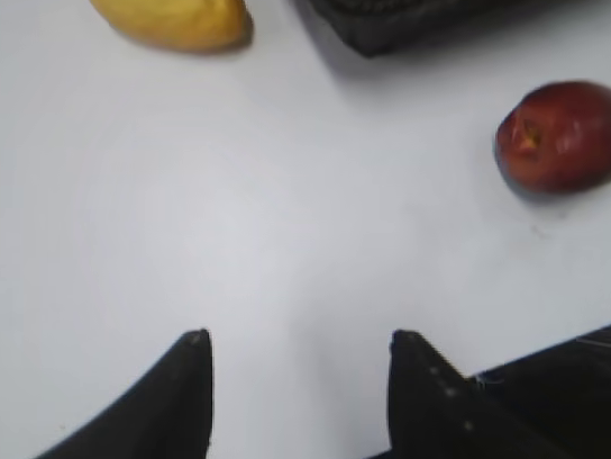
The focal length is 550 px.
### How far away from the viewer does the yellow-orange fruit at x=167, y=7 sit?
~0.383 metres.

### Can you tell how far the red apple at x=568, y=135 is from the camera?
~0.340 metres.

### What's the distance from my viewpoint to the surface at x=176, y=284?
~0.391 metres.

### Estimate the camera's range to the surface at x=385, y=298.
~0.386 metres.

